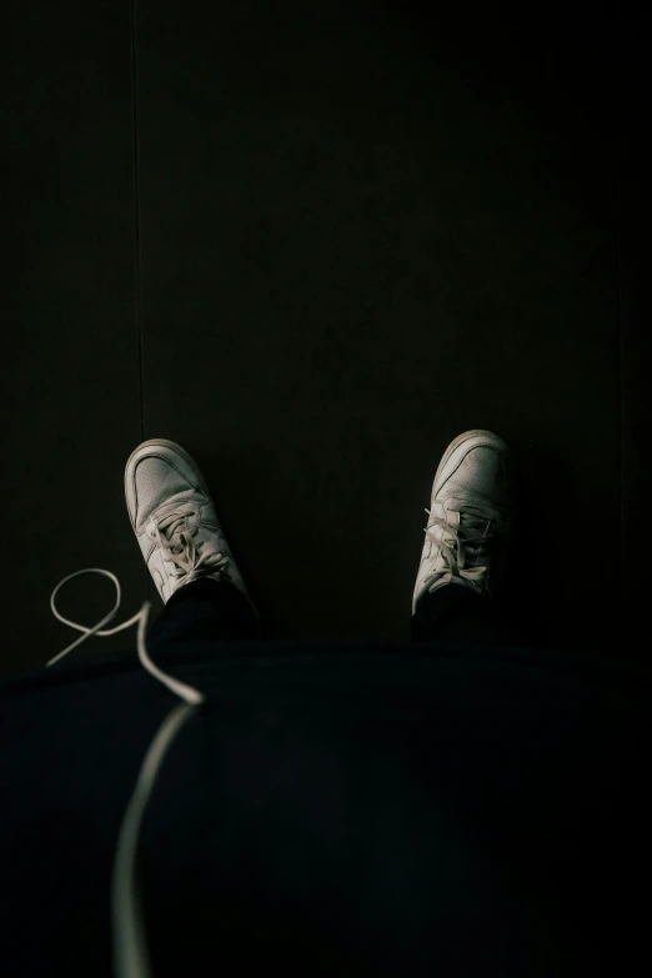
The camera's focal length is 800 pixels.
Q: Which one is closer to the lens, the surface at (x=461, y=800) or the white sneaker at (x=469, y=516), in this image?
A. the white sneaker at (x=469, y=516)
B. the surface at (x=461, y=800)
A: B
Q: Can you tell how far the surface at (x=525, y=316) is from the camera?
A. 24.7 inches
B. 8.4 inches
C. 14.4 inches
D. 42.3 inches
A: D
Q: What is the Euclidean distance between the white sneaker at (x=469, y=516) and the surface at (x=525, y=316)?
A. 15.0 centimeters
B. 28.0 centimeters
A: B
